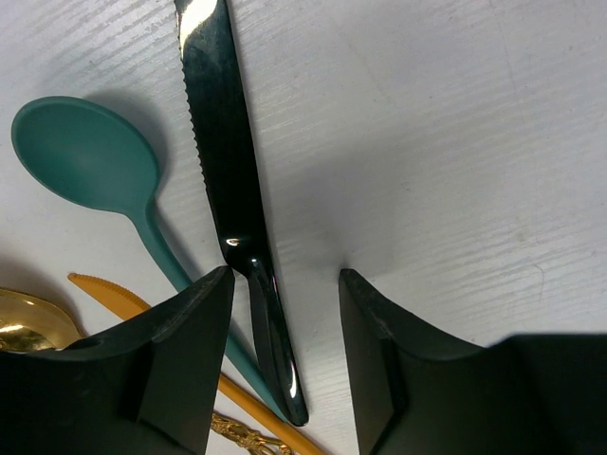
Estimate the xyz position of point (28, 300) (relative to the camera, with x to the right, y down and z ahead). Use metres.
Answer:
(-0.109, 0.027, 0.147)

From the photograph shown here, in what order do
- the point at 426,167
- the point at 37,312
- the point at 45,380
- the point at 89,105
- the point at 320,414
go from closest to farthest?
the point at 45,380 < the point at 89,105 < the point at 426,167 < the point at 37,312 < the point at 320,414

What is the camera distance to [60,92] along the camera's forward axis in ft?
0.39

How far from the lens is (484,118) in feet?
0.38

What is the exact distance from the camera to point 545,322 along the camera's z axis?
157mm

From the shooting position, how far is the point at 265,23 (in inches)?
4.20

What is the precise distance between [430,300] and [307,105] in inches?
3.64

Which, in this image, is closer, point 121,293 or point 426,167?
point 426,167

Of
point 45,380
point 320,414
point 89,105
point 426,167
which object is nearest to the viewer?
point 45,380

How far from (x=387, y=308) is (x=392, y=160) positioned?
53 millimetres

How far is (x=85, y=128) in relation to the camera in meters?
0.11

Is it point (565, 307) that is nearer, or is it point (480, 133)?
point (480, 133)

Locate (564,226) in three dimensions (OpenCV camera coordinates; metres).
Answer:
(0.097, -0.003, 0.134)

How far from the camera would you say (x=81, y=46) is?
0.11m

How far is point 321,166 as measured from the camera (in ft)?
0.42

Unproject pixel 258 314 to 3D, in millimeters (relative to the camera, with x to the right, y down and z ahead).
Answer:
(-17, 34, 156)

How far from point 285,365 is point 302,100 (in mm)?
116

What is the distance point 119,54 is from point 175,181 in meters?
0.04

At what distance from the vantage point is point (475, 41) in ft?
0.35

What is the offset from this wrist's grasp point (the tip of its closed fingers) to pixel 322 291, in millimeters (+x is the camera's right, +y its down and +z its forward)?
(15, 7, 4)

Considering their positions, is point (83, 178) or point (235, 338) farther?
point (235, 338)

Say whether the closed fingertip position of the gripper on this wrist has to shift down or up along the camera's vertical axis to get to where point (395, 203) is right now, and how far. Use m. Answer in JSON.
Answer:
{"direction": "up", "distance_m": 0.028}

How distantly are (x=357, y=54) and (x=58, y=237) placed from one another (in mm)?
130

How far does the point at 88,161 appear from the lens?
0.374 feet

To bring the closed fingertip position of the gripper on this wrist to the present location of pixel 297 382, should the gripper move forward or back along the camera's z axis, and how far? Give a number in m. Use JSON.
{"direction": "forward", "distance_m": 0.027}

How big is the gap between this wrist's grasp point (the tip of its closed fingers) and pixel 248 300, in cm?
2.1

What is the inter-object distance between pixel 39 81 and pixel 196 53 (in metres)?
0.05
